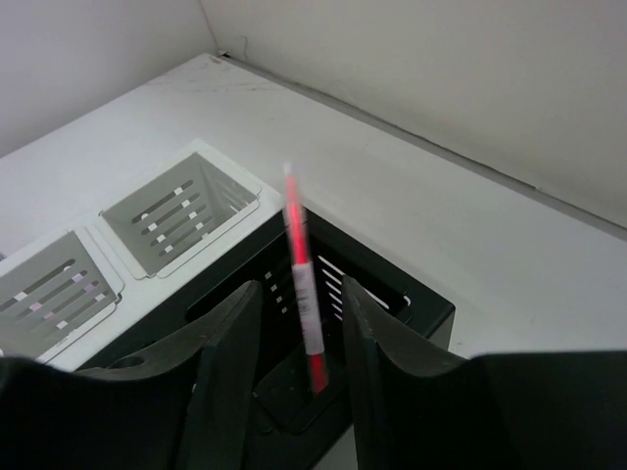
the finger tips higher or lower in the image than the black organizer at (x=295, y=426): higher
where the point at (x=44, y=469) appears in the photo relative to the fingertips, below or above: below
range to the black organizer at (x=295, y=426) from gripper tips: 5.1 cm
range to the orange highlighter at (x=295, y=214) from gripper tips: 6.1 cm
